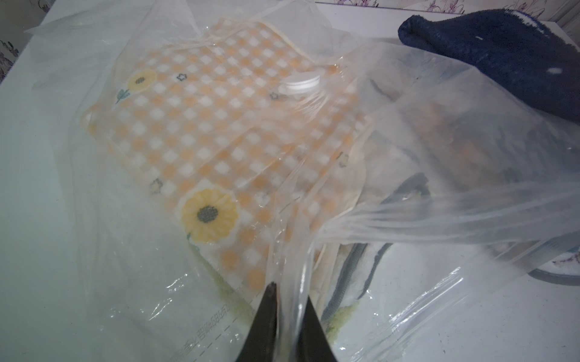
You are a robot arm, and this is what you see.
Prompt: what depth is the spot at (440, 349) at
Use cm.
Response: 20.3 cm

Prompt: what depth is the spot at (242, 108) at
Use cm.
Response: 22.0 cm

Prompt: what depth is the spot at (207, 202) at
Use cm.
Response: 18.4 cm

